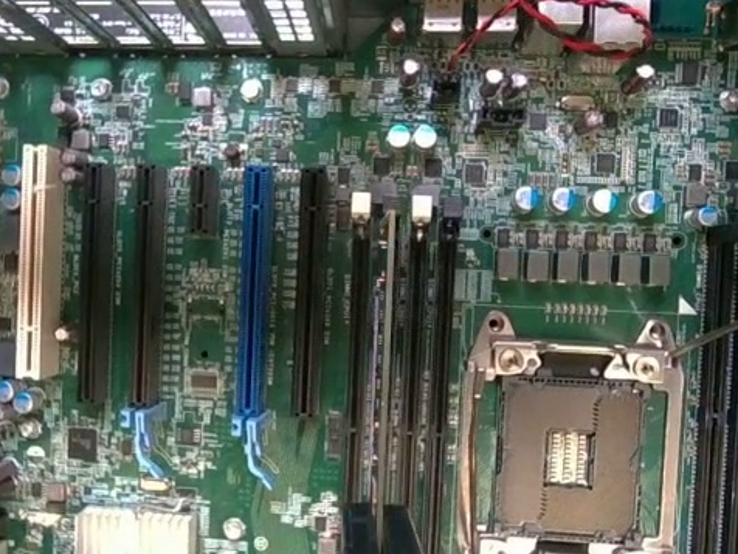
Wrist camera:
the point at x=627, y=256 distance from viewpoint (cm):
21.8
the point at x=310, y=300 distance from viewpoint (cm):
22.2
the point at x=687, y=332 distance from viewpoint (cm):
22.3
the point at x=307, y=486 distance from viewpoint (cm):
22.6
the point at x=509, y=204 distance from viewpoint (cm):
22.5
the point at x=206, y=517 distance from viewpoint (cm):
22.7
